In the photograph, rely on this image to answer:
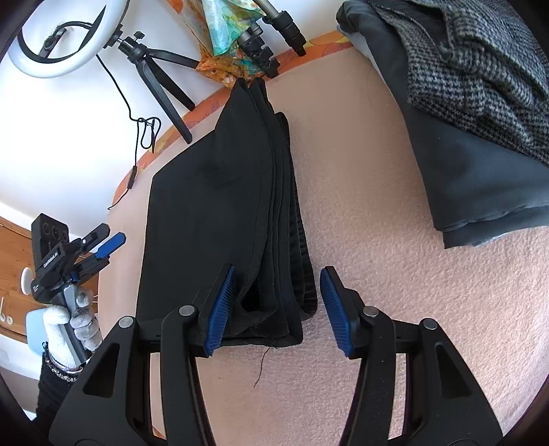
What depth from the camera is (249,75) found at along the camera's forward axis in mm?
262

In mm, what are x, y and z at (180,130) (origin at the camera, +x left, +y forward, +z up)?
(147, 286, 134)

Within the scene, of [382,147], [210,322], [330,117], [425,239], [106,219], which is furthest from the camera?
[106,219]

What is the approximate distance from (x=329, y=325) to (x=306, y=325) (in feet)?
0.055

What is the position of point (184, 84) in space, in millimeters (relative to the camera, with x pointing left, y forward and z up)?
(165, 305, 240)

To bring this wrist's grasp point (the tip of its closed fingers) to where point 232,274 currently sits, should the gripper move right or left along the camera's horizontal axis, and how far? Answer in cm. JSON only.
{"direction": "left", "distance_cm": 2.4}

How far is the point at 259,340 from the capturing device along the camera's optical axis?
0.406 ft

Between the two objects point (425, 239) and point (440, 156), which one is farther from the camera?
point (425, 239)

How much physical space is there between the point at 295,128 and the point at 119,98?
38.6 cm

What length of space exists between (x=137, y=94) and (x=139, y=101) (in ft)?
0.063

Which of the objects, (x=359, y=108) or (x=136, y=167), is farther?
(x=136, y=167)

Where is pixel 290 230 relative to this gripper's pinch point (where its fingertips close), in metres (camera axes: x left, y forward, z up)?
(-0.009, 0.011, 0.028)

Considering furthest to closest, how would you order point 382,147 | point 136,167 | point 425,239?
point 136,167 → point 382,147 → point 425,239

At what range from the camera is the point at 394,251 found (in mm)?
114

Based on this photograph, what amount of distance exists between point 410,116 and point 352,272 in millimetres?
98

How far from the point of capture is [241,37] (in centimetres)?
17.3

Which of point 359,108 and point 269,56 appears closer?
point 359,108

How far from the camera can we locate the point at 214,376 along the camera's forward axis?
150mm

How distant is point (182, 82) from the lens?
0.298 metres

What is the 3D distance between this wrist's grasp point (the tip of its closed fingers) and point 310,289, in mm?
24

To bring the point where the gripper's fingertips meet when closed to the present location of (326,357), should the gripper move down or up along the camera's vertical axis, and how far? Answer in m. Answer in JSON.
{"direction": "down", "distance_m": 0.055}

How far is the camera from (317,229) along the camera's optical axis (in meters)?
0.146

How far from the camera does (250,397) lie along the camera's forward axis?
0.414 feet

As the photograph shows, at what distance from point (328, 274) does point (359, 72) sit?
7.82 inches

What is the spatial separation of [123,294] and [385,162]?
0.449 meters

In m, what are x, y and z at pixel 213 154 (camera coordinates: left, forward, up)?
(0.065, 0.211, 0.066)

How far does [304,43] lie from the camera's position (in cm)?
21.6
